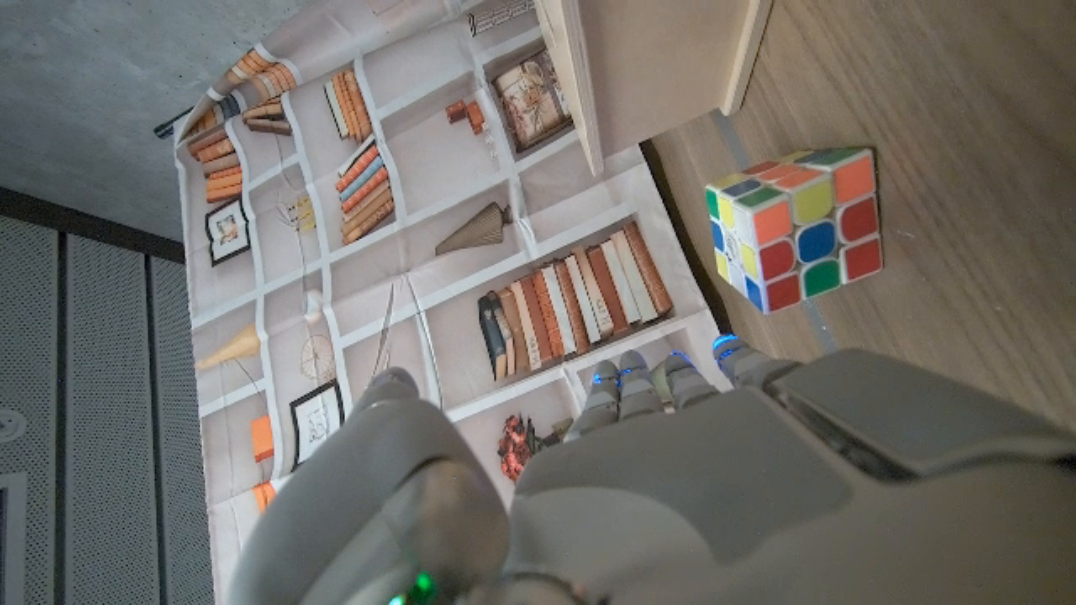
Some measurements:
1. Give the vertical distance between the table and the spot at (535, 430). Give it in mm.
~270 mm.
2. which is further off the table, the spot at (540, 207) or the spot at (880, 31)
The spot at (540, 207).
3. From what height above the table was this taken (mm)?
~132 mm.
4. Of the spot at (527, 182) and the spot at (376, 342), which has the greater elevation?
The spot at (376, 342).
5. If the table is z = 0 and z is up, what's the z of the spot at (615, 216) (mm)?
~80 mm.
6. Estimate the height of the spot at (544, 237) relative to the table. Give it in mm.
~184 mm.
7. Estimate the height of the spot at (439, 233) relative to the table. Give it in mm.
~346 mm.
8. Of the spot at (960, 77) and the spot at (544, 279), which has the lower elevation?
The spot at (960, 77).
